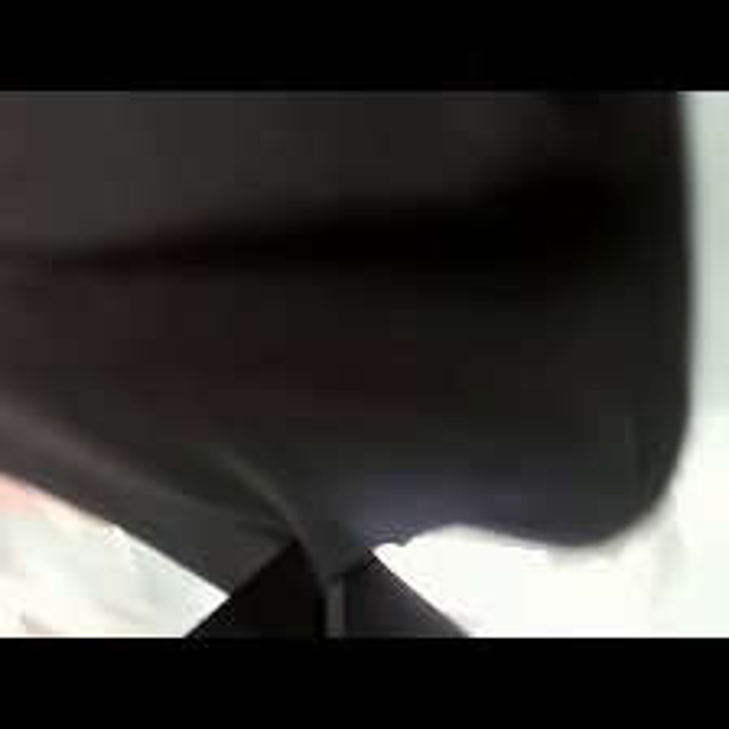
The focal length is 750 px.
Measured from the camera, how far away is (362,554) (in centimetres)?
17.5

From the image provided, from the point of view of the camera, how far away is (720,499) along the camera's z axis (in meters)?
0.187

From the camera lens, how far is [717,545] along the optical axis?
0.633 ft

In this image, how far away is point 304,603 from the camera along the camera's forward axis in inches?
5.82

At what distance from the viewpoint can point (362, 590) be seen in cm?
15.1

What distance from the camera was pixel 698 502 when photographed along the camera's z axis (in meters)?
0.193

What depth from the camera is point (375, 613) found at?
14.0 cm

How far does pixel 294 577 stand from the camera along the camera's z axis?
0.157 meters

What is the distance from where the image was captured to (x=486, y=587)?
259 millimetres
